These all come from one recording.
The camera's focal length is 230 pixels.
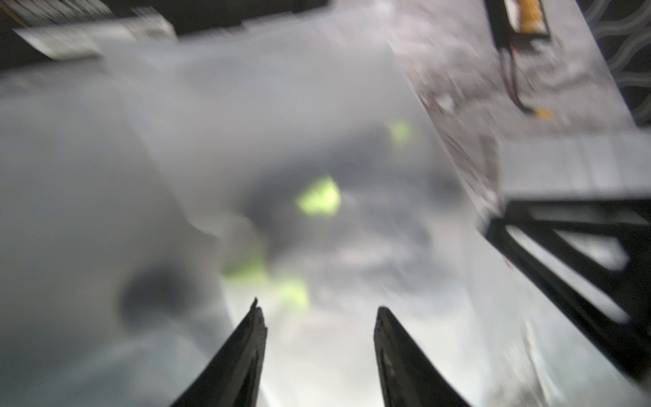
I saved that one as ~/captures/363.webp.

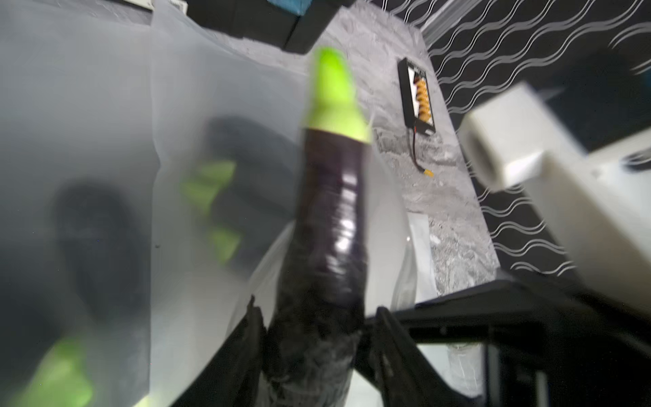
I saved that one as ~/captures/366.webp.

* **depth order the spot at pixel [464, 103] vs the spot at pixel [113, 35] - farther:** The spot at pixel [464, 103].
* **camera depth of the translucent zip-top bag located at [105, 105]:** 17.9 centimetres.
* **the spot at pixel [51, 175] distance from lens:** 15.3 centimetres.
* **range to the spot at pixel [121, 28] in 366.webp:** 19.8 centimetres.
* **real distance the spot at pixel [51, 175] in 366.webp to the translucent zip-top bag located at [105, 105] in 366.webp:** 6.0 centimetres.
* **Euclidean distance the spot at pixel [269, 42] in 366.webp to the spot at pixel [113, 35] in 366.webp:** 15.3 centimetres.
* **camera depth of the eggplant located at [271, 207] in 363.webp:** 19.0 centimetres.
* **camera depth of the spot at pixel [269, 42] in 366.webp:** 28.4 centimetres.
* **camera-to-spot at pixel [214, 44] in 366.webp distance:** 24.2 centimetres.
